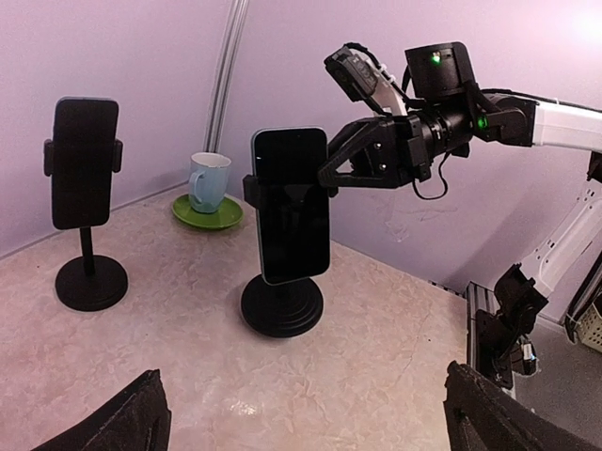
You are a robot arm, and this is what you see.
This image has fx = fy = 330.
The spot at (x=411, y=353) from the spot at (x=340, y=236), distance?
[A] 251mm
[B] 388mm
[B]
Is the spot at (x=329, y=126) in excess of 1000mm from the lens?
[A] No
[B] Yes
[A]
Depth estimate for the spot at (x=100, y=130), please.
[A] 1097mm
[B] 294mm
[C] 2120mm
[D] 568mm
[B]
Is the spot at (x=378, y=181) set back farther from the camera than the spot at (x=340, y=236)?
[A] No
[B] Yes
[A]
